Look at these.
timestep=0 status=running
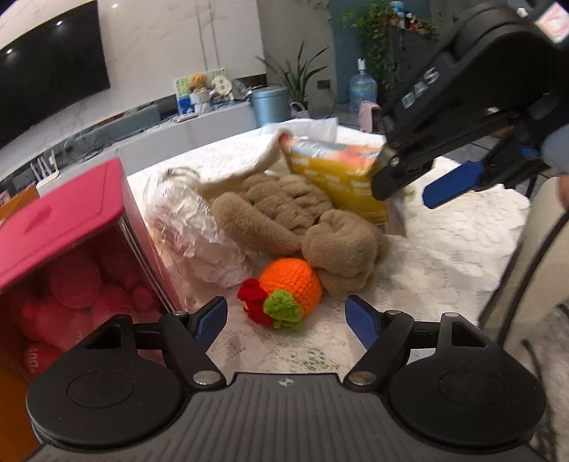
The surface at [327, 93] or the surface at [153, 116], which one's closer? the surface at [153, 116]
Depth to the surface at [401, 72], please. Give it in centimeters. 216 cm
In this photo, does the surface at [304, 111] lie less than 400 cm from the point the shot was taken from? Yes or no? yes
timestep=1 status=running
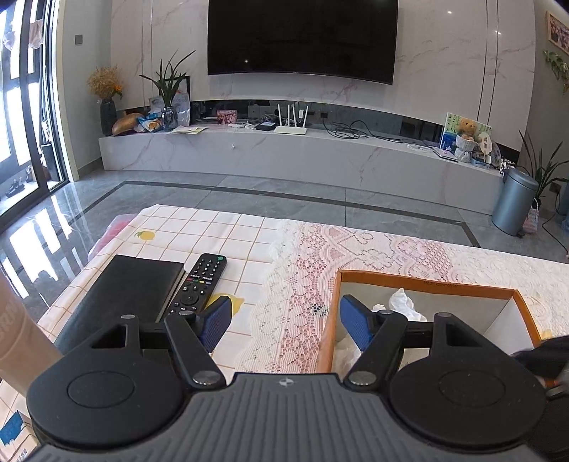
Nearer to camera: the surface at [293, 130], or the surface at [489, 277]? the surface at [489, 277]
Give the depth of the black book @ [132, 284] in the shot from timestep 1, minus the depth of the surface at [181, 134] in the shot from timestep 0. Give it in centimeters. -113 cm
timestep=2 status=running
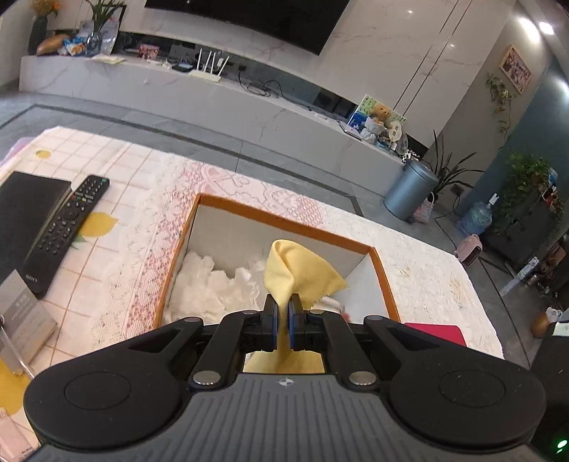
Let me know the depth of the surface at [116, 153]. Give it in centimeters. 40 cm
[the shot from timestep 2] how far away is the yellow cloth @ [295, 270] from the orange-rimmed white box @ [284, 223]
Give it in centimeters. 13 cm
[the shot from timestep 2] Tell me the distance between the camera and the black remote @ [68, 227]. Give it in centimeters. 25 cm
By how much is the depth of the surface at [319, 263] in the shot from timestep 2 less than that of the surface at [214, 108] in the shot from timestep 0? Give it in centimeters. 143 cm
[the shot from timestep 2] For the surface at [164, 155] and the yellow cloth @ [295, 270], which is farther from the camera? the surface at [164, 155]
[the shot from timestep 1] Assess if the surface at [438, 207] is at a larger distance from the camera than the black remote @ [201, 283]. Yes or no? yes
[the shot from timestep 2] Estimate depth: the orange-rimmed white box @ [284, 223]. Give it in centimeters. 27 cm
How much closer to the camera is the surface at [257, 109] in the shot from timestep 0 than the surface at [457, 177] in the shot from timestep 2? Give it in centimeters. 50 cm
